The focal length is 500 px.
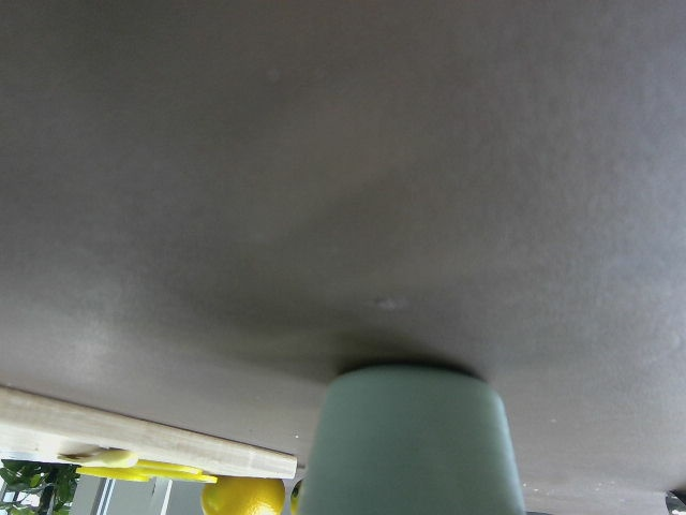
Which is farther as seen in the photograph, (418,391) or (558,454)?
(558,454)

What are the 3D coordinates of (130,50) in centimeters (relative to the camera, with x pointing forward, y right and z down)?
(5.4, -2.3, -2.2)

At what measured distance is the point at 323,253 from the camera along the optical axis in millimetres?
91

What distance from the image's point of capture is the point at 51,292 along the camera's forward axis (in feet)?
0.406

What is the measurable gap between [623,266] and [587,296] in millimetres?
13

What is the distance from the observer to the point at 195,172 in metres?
0.073

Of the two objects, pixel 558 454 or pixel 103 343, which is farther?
pixel 558 454

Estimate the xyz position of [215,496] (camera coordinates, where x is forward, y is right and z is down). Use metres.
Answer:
(0.434, -0.112, 0.210)

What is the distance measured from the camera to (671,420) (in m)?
0.171

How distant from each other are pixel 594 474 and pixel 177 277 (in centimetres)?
31.9

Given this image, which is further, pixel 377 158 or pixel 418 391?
pixel 418 391

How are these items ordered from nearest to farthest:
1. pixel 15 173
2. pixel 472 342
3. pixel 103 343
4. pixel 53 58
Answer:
pixel 53 58
pixel 15 173
pixel 472 342
pixel 103 343

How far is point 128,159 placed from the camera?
7.1 centimetres

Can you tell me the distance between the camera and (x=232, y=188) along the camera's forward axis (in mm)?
75

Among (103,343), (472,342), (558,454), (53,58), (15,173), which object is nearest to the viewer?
(53,58)

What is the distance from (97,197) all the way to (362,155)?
0.152 feet

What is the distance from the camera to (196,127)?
6.4 centimetres

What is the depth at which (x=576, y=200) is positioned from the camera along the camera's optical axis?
6.9 cm

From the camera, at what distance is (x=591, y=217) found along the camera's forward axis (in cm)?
7.2

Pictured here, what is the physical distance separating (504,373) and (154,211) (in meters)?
0.107

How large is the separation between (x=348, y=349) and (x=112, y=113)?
9.3 cm

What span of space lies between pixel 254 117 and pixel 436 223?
3.3cm

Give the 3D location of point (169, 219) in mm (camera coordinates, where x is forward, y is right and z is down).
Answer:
(86, -30, -6)
